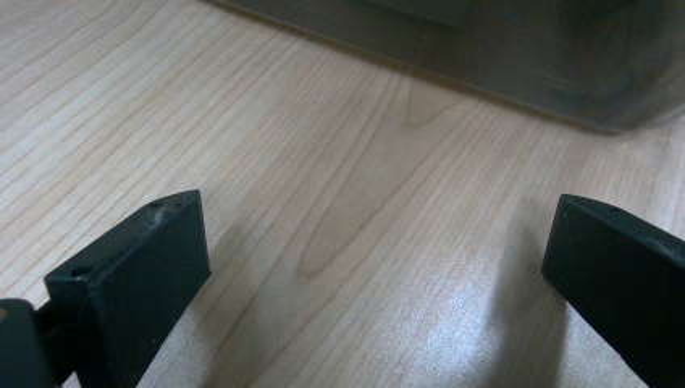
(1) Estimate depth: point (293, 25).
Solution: 13.5 centimetres
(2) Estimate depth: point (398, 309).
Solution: 9.2 centimetres
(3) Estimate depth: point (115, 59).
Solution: 12.9 centimetres
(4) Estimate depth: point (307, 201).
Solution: 10.5 centimetres
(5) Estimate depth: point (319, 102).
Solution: 12.0 centimetres
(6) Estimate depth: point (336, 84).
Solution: 12.4 centimetres
